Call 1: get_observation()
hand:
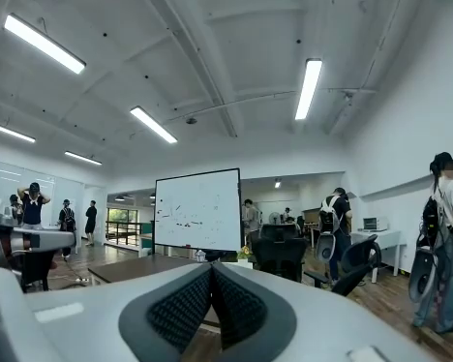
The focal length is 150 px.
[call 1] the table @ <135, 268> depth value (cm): 94
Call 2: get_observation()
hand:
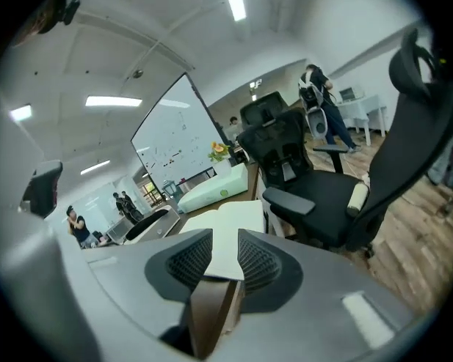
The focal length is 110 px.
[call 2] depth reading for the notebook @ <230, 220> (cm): 28
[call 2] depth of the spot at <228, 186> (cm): 40
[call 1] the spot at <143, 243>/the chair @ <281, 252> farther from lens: spot at <143, 243>
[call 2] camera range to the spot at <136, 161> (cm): 403
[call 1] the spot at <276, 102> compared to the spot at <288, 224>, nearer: spot at <288, 224>
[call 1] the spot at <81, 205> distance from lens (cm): 379
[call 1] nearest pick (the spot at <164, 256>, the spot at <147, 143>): spot at <164, 256>
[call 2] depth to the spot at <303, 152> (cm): 81
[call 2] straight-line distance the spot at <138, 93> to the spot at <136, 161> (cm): 291
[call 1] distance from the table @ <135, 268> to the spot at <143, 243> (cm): 289
